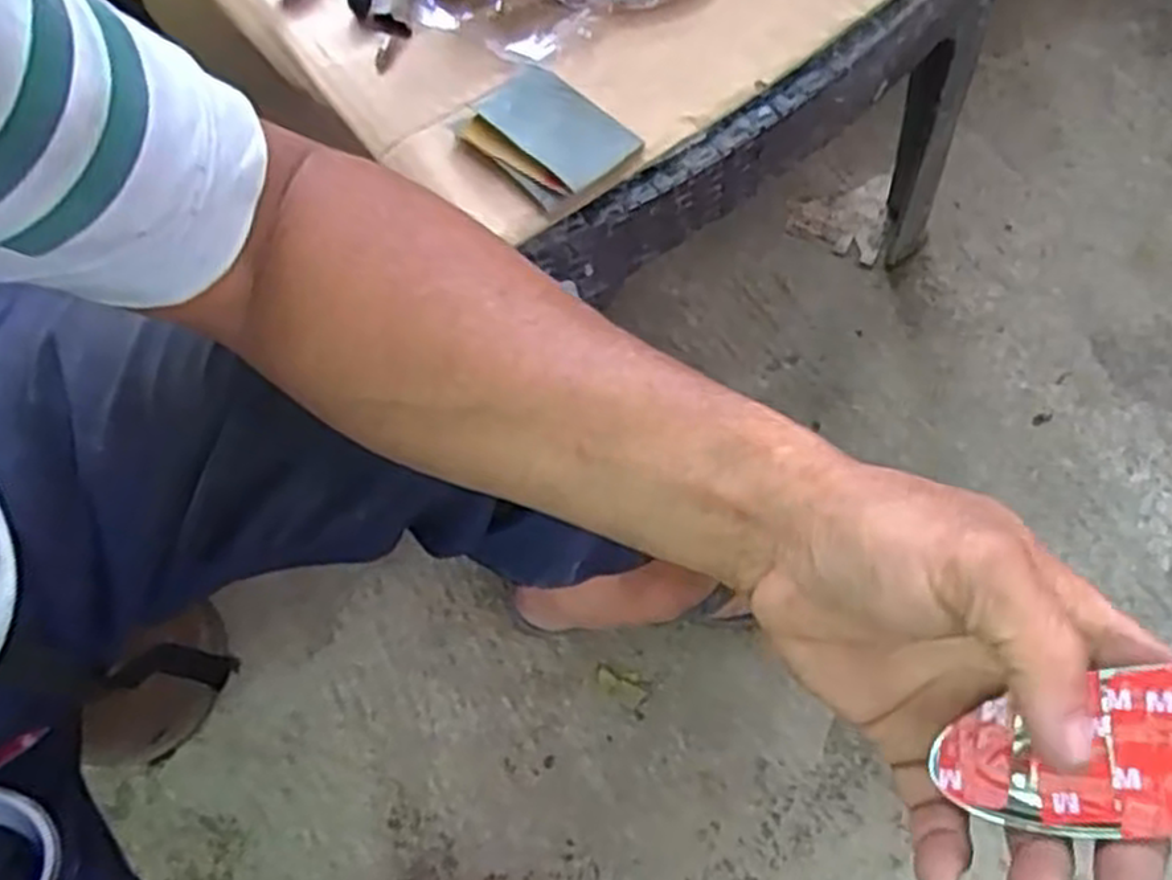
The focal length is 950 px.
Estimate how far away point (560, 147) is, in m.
0.434
